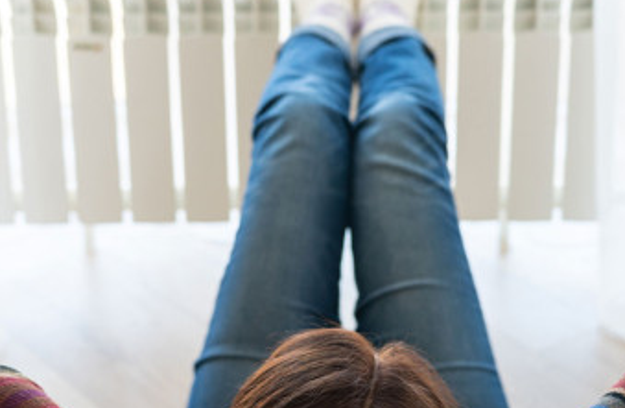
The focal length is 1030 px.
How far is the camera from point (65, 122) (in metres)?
1.90

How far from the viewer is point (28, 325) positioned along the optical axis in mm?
1791

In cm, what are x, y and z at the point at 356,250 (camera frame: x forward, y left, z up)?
(107, -5, -5)

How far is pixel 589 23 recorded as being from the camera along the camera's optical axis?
173 centimetres

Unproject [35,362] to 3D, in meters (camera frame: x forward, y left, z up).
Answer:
(1.67, 0.45, -0.26)

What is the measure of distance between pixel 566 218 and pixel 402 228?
0.87 metres

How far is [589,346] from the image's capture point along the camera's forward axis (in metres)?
1.71

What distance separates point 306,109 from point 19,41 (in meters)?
0.76

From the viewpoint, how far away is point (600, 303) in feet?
5.74

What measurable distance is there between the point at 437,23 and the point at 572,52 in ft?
0.75

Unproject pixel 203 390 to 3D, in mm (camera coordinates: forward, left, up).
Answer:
(922, 97, -167)

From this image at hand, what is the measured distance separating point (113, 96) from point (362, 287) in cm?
84

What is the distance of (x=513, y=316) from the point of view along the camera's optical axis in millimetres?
1802

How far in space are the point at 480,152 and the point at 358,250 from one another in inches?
30.2

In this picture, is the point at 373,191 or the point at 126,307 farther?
the point at 126,307

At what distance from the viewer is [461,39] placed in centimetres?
172

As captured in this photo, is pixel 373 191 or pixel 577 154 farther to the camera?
pixel 577 154

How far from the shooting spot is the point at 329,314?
1.03 meters

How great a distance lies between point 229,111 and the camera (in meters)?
1.82

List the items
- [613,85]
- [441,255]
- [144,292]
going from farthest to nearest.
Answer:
[144,292] → [613,85] → [441,255]

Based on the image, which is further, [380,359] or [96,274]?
[96,274]

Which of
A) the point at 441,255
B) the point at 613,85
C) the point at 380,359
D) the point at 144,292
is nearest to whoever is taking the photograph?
the point at 380,359

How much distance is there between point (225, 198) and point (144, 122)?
20 centimetres
